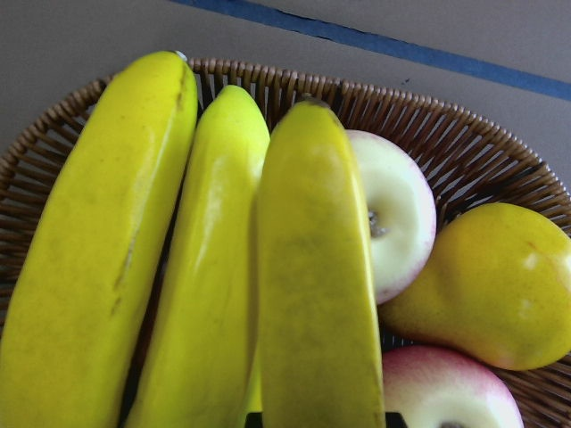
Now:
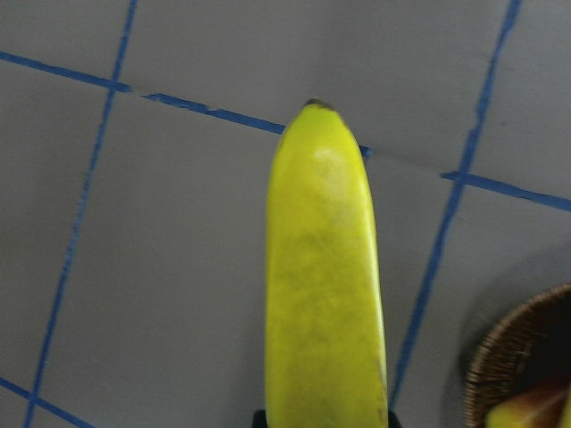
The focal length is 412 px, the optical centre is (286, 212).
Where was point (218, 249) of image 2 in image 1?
out of view
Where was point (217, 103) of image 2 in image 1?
out of view
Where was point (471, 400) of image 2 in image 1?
out of view
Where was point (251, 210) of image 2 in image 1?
out of view
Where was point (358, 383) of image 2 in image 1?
moved
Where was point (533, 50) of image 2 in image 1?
out of view
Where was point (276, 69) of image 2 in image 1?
out of view
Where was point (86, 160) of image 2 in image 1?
out of view
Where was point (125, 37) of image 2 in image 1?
out of view
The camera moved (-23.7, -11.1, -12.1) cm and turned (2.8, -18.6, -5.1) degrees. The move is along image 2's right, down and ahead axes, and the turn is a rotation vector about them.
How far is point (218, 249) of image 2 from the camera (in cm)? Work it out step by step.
Match in image 1: out of view, so can't triangulate
Depth ≈ 44.9 cm
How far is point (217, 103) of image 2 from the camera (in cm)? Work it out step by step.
Match in image 1: out of view, so can't triangulate
Depth ≈ 45.2 cm
